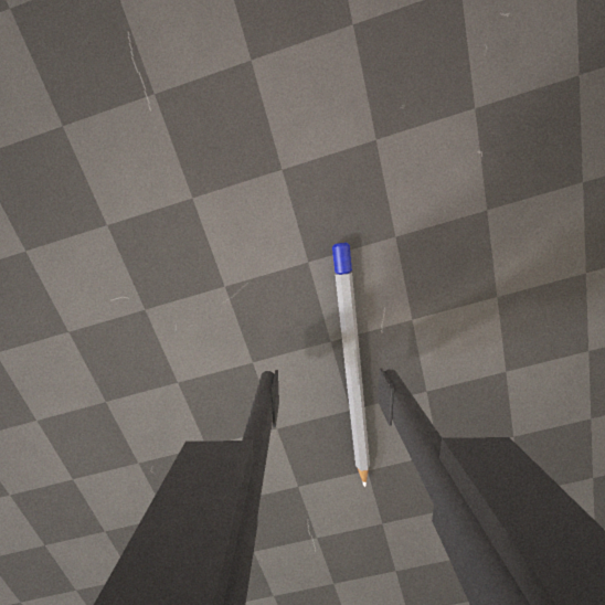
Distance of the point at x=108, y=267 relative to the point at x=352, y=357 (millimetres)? 111
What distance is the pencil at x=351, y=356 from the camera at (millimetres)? 120
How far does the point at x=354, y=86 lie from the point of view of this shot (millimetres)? 101
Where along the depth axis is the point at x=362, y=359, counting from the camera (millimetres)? 128
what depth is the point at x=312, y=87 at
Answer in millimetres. 101
